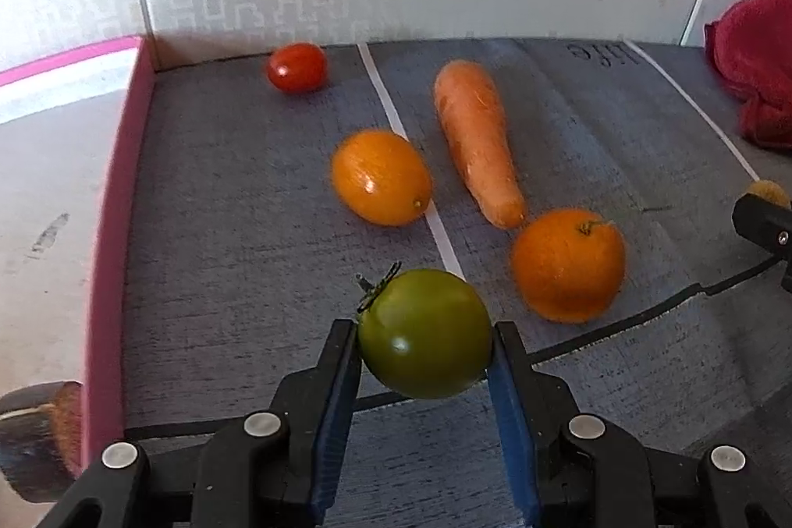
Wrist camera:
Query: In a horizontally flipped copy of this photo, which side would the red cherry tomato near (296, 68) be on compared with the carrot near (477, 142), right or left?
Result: Right
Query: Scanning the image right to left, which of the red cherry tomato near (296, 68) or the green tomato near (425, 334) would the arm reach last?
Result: The red cherry tomato
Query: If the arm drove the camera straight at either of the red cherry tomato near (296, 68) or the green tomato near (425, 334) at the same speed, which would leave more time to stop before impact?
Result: The red cherry tomato
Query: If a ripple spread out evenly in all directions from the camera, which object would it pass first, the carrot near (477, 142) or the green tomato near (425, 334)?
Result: The green tomato
